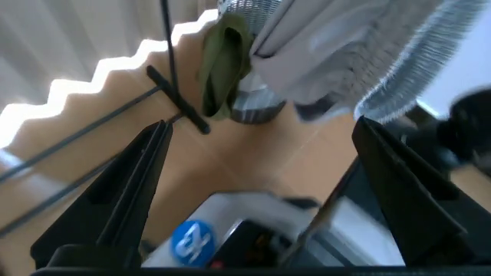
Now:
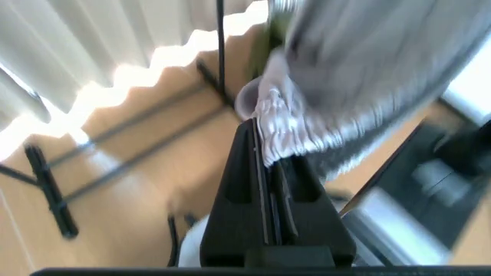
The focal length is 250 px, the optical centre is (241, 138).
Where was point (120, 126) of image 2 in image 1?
[59, 145]
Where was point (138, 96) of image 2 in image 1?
[79, 108]
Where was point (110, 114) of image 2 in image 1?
[46, 131]
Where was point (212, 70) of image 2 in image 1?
[163, 75]
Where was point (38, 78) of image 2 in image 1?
out of view
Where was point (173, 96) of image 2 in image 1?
[121, 107]
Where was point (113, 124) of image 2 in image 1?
[50, 143]
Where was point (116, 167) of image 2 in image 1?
[56, 193]
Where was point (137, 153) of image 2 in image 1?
[81, 174]
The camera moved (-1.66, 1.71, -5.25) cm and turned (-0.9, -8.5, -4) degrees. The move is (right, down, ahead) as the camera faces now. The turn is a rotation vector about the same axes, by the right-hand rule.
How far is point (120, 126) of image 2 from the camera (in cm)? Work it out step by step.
Match in image 1: (59, 145)
Lens distortion: small
Corrected for the turn = (59, 145) rotated by (0.9, 8.5, 4) degrees = (111, 130)
Shift in x = 111 − 120 = -9 px, too small to triangulate
Depth by eye ≈ 100.9 cm
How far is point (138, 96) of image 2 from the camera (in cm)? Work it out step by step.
Match in image 1: (79, 108)
Lens distortion: small
Corrected for the turn = (79, 108) rotated by (0.9, 8.5, 4) degrees = (129, 97)
Shift in x = 129 − 138 = -9 px, too small to triangulate
Depth by eye ≈ 108.1 cm
